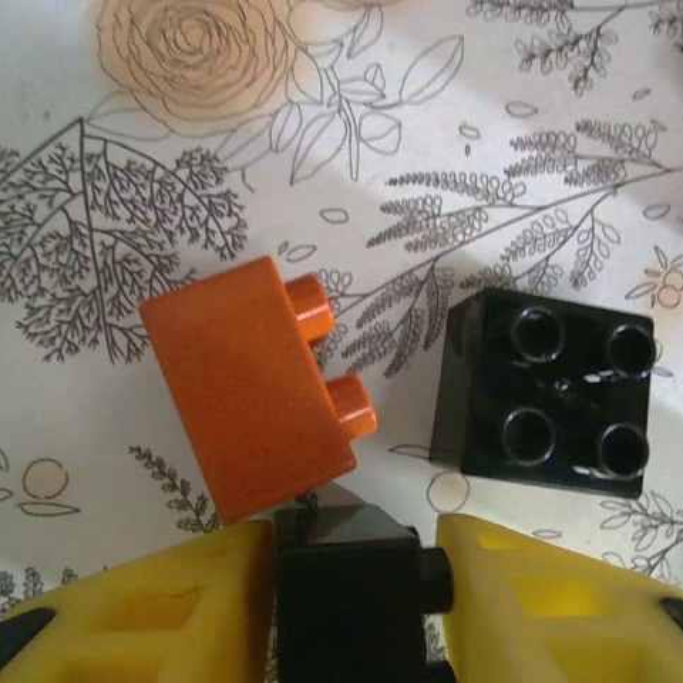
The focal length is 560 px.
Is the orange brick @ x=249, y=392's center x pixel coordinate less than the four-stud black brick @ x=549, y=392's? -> yes
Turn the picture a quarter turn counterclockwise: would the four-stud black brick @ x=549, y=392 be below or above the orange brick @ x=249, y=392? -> above
